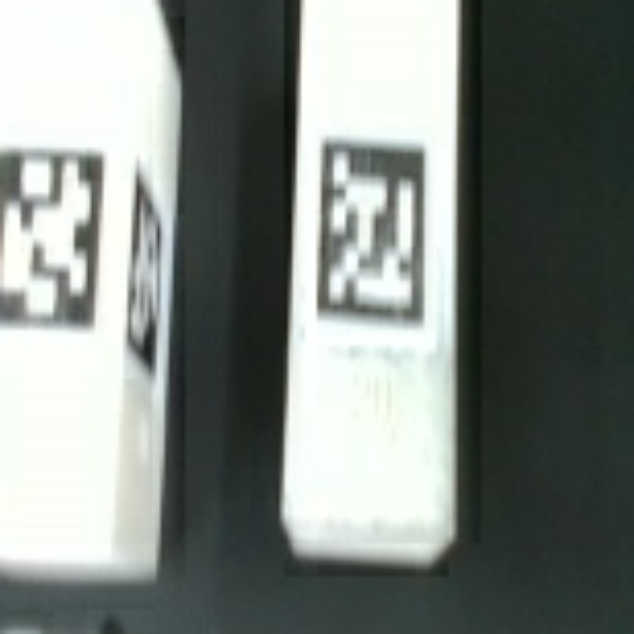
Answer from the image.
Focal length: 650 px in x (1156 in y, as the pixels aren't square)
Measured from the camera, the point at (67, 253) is 12.8cm away.
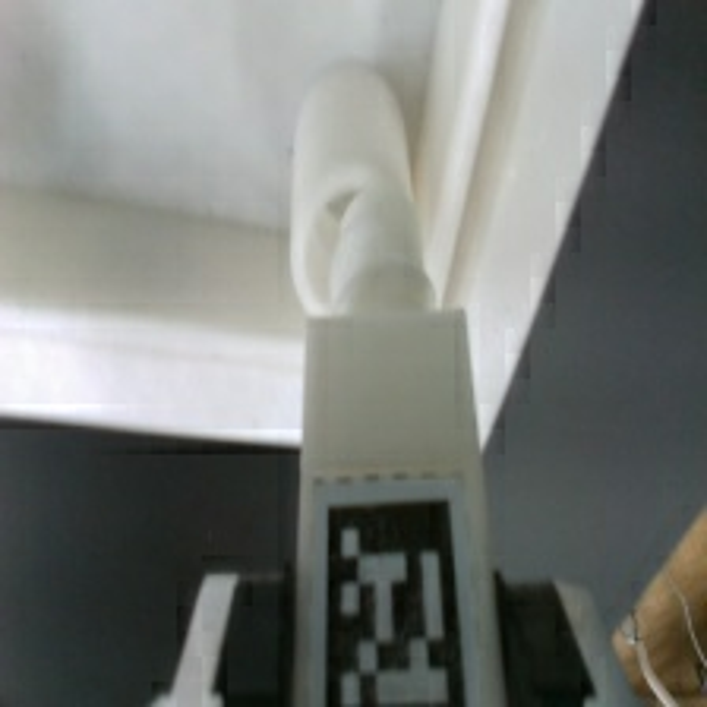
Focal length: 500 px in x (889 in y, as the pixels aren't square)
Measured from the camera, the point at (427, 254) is 13.6cm away.
